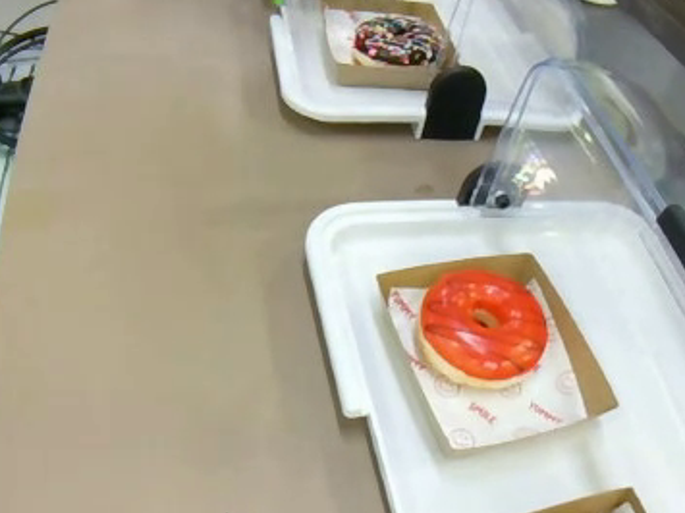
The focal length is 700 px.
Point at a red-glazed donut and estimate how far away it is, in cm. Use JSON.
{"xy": [481, 319], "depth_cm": 47.8}
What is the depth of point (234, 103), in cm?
61.0
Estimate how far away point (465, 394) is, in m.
0.465
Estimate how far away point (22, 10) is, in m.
1.962
